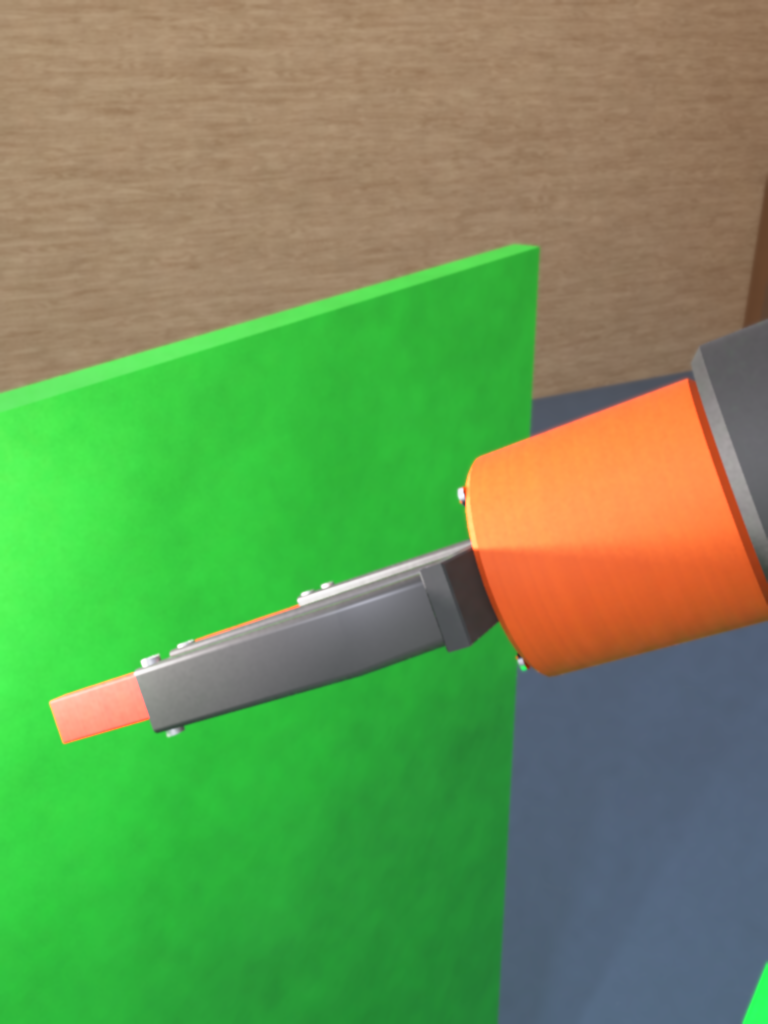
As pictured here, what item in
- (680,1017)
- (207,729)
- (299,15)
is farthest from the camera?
(299,15)

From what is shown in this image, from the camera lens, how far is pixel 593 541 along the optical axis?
0.629 feet

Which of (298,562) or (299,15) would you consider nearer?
(298,562)

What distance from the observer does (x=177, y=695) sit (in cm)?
20.9

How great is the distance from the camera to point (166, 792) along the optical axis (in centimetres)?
43.1

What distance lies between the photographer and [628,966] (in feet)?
4.485

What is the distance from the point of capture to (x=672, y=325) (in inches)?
156.66

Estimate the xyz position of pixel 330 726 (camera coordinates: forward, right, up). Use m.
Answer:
(0.535, -0.033, -0.131)

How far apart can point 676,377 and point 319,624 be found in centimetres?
413.7

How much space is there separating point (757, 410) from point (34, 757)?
311 mm

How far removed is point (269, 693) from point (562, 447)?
8.8cm

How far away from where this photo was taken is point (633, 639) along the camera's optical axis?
0.201 m

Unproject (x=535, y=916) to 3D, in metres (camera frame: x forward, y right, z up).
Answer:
(1.452, 0.251, -0.670)

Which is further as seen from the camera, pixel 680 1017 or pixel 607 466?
pixel 680 1017

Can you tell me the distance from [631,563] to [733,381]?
0.142 feet

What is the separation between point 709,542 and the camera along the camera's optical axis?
0.183 m

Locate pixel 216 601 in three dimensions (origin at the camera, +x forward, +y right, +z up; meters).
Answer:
(0.425, -0.081, -0.043)

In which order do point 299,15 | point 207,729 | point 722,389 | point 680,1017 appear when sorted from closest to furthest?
point 722,389
point 207,729
point 680,1017
point 299,15

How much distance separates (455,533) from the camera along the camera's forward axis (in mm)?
601

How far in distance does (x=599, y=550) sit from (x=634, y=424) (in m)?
0.030

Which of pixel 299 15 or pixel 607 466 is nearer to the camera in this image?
pixel 607 466

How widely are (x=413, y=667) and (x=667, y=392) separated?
0.424m

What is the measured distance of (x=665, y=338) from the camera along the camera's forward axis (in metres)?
3.992
